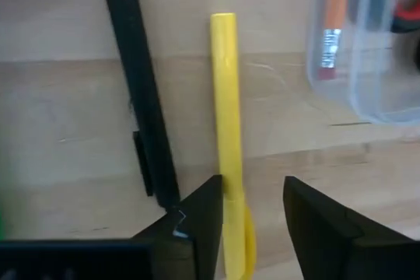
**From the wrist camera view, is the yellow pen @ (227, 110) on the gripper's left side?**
Yep.

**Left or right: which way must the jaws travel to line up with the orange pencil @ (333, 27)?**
right

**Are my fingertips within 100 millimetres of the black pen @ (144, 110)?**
Yep.

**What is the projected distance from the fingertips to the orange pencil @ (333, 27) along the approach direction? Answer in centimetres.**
2.3

